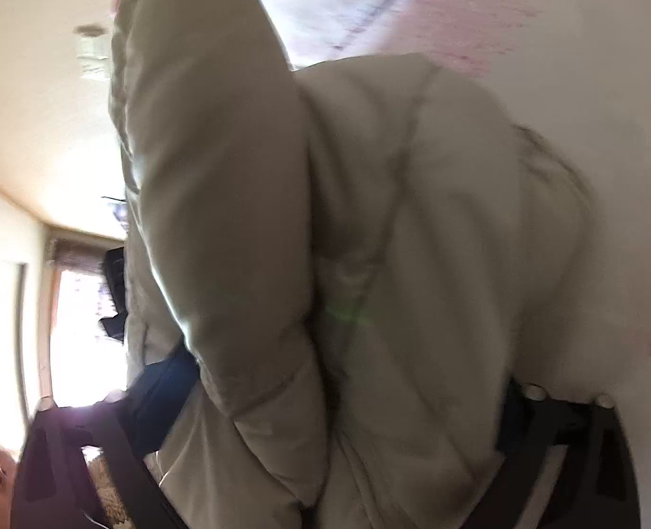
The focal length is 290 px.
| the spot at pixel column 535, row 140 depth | 9.0cm. |
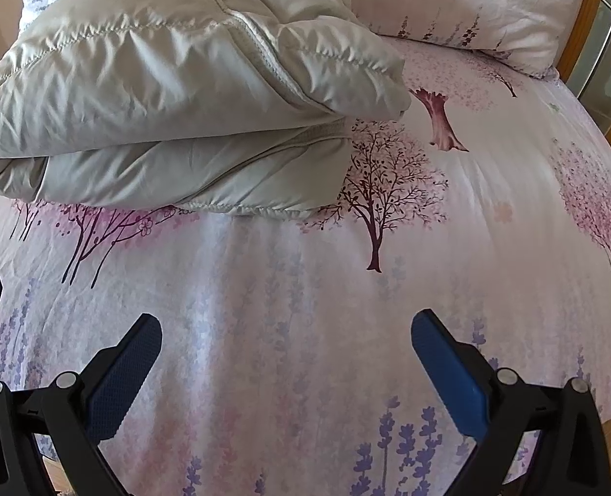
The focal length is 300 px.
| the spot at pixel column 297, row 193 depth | 17.1cm. |
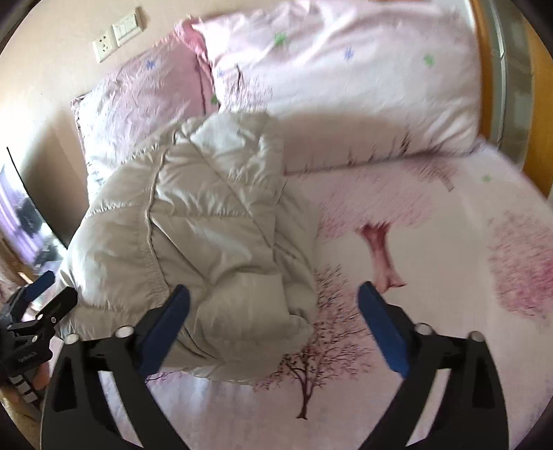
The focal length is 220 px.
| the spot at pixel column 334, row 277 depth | 23.7cm. |
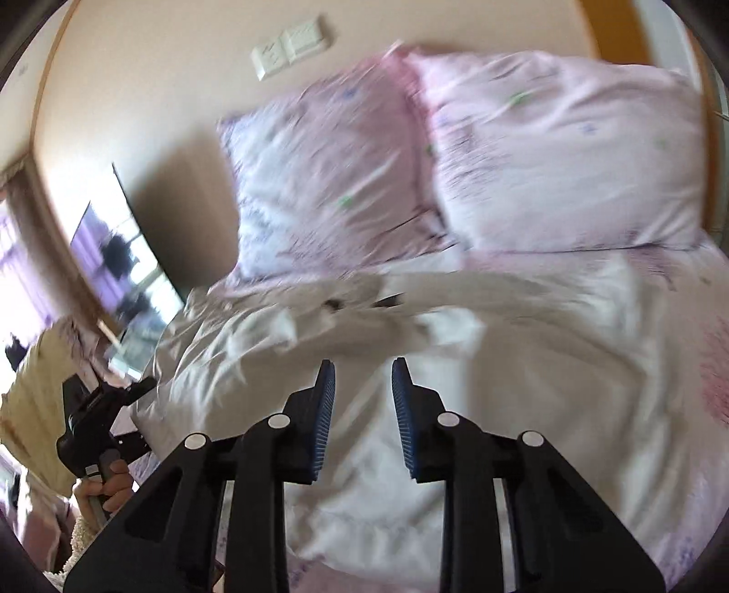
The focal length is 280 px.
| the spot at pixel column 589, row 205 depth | 24.7cm. |
